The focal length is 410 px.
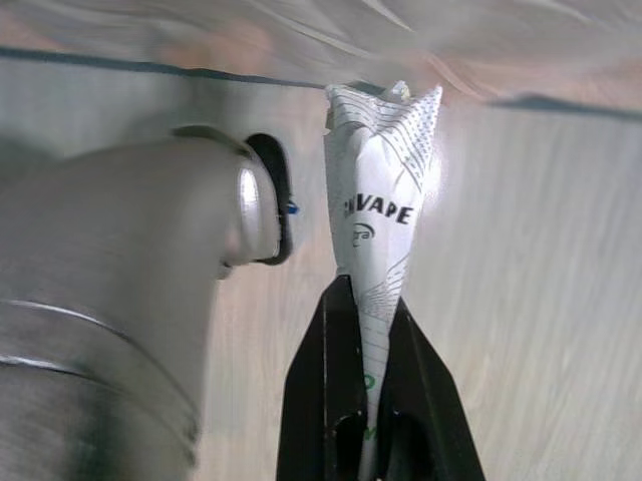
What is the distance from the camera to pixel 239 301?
2.090 ft

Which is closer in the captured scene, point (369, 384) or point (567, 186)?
point (369, 384)

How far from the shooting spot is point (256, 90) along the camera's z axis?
22.19 inches

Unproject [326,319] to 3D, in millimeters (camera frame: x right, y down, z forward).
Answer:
(1, 16, 79)

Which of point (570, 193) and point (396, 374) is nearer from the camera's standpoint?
point (396, 374)

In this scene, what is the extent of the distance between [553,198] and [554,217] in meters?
0.031

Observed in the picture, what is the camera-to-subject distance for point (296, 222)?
606 mm

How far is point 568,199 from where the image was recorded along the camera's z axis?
62.3cm

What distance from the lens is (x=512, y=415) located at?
70.5 centimetres

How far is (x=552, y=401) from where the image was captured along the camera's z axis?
27.66 inches

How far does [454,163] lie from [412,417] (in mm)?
581

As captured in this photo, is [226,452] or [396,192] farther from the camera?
[226,452]

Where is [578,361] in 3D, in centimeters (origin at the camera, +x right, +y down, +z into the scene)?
(44.2, 21.8, 69.6)

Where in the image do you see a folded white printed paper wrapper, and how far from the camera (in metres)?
[381,199], 0.083 metres

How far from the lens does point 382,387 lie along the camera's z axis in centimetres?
7.1

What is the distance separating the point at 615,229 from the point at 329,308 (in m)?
0.711

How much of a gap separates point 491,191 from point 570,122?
145 millimetres

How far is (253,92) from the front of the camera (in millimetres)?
565
